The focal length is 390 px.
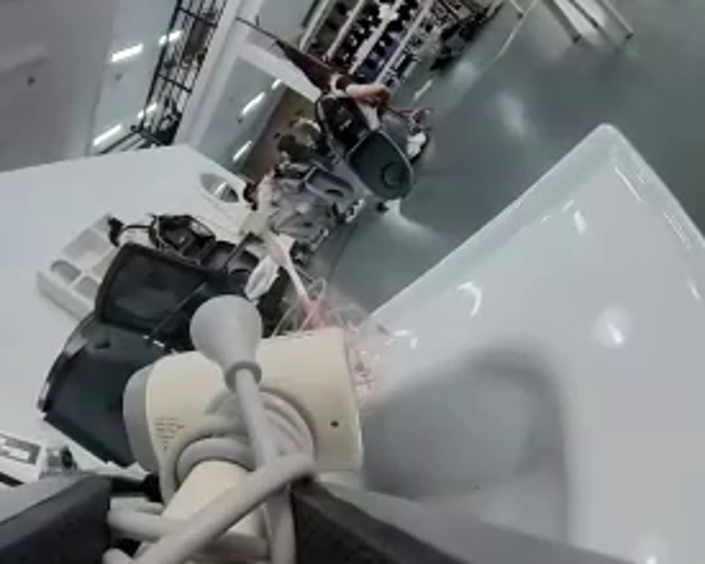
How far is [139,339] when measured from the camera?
1.542 meters

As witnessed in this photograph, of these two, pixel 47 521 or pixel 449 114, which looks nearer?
pixel 47 521

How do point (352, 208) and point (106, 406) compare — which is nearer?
point (106, 406)

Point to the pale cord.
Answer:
(234, 496)

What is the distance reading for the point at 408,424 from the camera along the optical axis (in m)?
0.329

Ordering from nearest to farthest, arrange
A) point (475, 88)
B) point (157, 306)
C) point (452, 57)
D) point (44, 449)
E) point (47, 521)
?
point (47, 521)
point (44, 449)
point (157, 306)
point (475, 88)
point (452, 57)

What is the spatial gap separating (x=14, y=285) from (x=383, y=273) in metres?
2.725

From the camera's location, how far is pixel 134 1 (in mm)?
4139

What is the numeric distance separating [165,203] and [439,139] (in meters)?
2.780

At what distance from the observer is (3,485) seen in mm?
191

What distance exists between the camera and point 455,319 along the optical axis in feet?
1.010

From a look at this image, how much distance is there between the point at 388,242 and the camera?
2.271 meters

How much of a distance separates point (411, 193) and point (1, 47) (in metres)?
5.534

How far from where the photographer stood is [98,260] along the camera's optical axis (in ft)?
9.215

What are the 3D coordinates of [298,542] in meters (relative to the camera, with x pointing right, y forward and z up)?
(-0.010, 0.098, -0.073)

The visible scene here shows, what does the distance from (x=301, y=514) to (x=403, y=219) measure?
87.87 inches

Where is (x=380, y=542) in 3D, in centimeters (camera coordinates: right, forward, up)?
(0.9, 7.5, -5.3)

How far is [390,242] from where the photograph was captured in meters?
2.233
